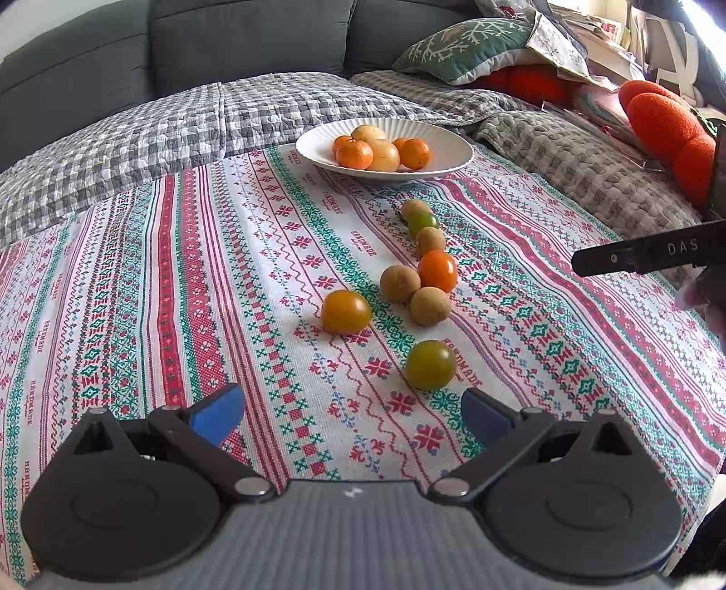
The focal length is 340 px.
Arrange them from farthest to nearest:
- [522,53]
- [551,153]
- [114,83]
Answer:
[114,83], [522,53], [551,153]

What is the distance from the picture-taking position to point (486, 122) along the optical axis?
18.71 inches

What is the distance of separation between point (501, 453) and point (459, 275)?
20.8cm

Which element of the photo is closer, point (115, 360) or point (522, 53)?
point (115, 360)

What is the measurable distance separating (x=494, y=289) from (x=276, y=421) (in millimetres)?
190

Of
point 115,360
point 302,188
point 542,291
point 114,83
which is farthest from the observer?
point 114,83

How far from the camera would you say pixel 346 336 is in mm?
222

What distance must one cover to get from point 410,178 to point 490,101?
0.369 m

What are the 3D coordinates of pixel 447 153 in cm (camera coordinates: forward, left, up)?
(38.0, -11.9, 19.8)

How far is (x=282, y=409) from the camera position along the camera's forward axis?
0.582 feet

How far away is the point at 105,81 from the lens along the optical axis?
57.9cm

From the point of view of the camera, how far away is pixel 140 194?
0.367 m

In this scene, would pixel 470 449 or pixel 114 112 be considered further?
pixel 114 112

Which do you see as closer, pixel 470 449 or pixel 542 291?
pixel 470 449

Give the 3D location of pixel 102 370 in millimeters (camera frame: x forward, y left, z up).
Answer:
(189, 177, -42)

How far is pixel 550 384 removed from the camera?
0.623 feet

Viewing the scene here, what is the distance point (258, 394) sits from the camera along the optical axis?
0.185 meters

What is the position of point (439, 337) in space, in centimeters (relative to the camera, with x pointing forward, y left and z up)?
(22.0, -5.8, -1.8)

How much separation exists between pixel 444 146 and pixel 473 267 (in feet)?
0.712

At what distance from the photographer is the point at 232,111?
433 millimetres

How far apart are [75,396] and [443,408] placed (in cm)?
24.8

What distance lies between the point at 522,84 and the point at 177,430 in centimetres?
82.9

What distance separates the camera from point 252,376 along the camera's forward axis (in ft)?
0.635
